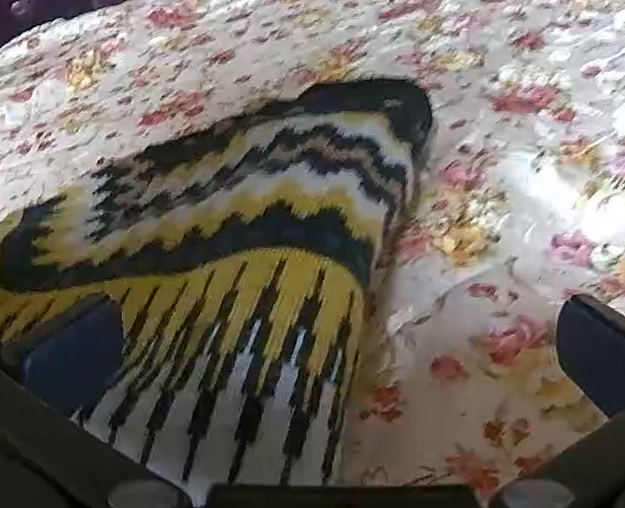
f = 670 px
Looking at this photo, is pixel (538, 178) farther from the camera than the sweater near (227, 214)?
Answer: Yes
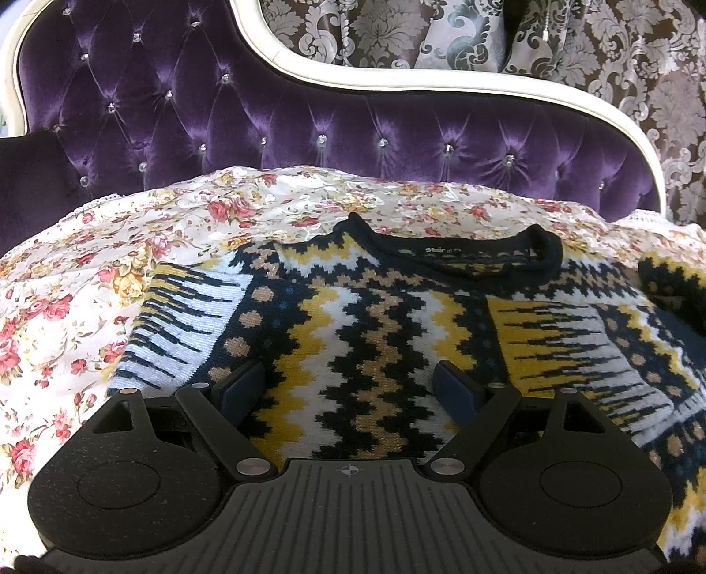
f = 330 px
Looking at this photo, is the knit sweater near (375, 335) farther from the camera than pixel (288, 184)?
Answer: No
